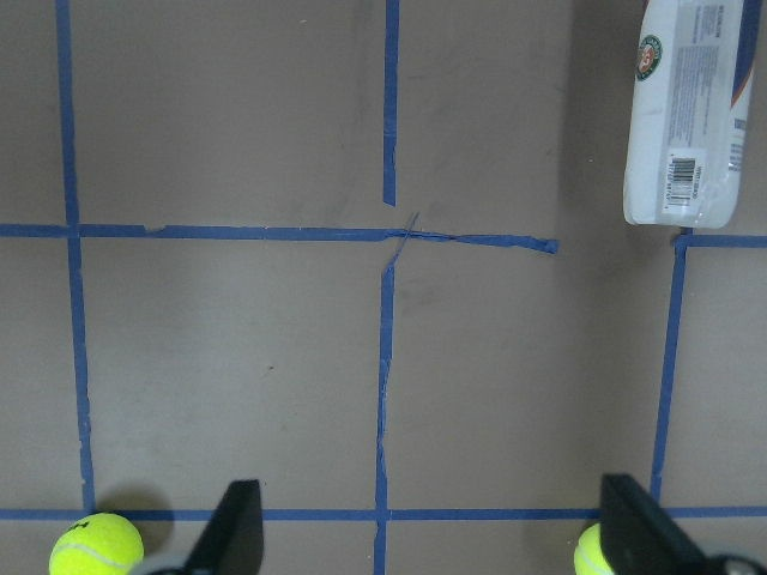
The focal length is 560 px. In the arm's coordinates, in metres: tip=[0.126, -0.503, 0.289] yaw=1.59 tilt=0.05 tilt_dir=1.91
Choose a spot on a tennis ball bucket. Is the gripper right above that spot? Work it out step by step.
Tennis ball bucket: at (690, 113)
Going straight down, the gripper lands at: (387, 329)
Gap right in the image ≈ 0.203 m
Gap up in the image ≈ 0.151 m
Image right, in the arm's axes = (cos(yaw), sin(yaw)) = (cos(1.59), sin(1.59)) = (-0.019, 1.000)
Image up, in the arm's axes = (-sin(yaw), cos(yaw)) = (-1.000, -0.019)
Move = gap right · image right + gap up · image up = 0.203 · (-0.019, 1.000) + 0.151 · (-1.000, -0.019) = (-0.155, 0.200) m
Goal = tip + move = (0.126, -0.503) + (-0.155, 0.200) = (-0.029, -0.303) m
Length of the move = √((-0.155)² + 0.200²) = 0.253 m
Lined up (within 0.02 m)? 0.253 ≥ 0.02, so no
